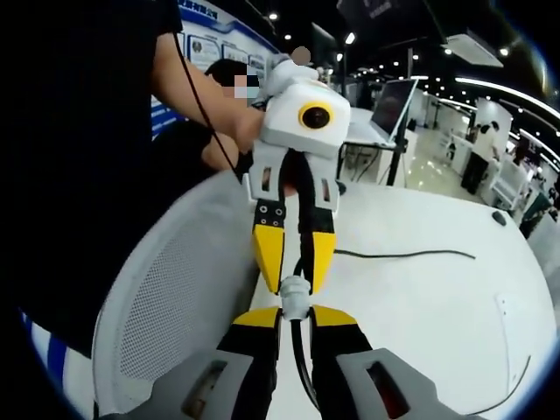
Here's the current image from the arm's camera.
Depth of pixel (x=413, y=215) minus depth of pixel (x=397, y=251)? Say it as you would aloud.
Answer: Nine centimetres.
I'd like to know the distance between pixel (x=409, y=157) and pixel (x=397, y=251). Say it as you would aloud.
Answer: One hundred eighty-two centimetres.
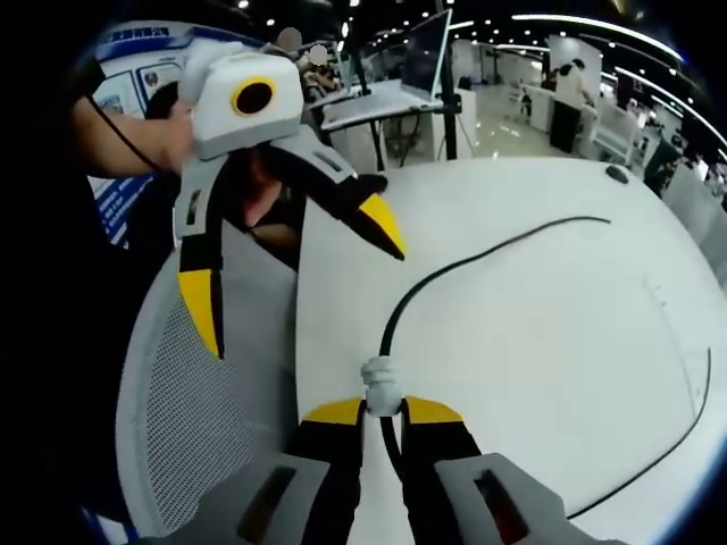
I'd like to know the distance between pixel (x=293, y=302) and pixel (x=218, y=174). Say it as you would aloud.
Answer: Twenty-four centimetres.
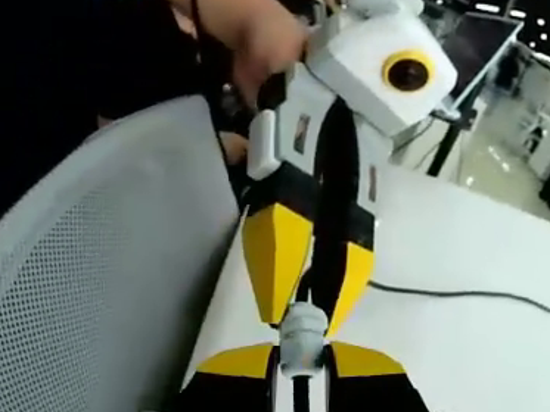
I'd like to know the distance between pixel (x=185, y=284) and pixel (x=516, y=58). Say it as you would aloud.
Answer: Six hundred nineteen centimetres.
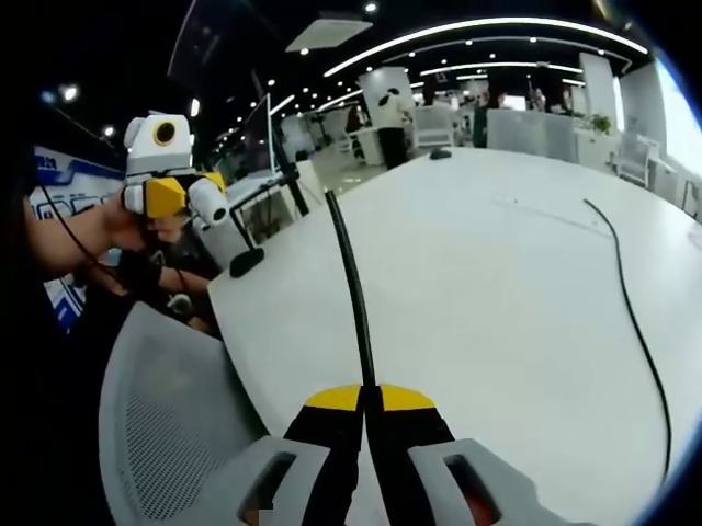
I'd like to know the distance between pixel (x=497, y=260) and pixel (x=348, y=102). Say it as you would aloud.
Answer: Six hundred thirty-four centimetres.
